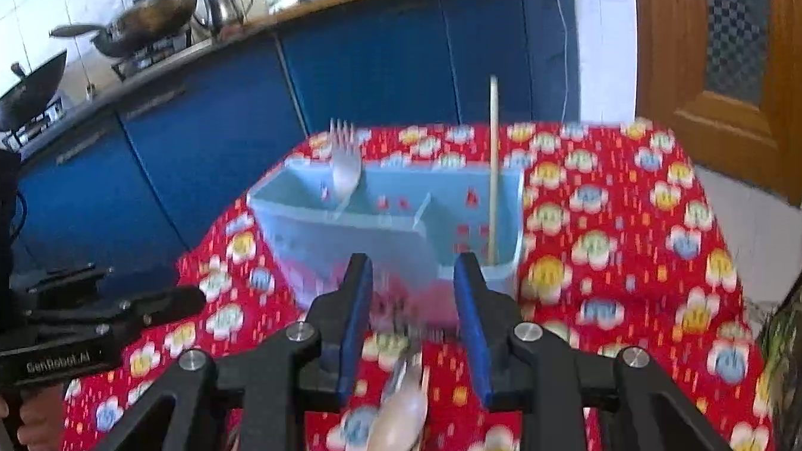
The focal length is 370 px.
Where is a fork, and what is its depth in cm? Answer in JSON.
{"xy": [345, 151], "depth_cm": 26.0}
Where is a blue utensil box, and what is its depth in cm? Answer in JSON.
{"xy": [417, 248], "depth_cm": 20.0}
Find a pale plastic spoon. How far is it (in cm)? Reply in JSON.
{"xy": [398, 425], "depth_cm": 17.3}
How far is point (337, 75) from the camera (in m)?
0.82
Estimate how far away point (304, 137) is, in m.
0.82
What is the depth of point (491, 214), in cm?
23.3
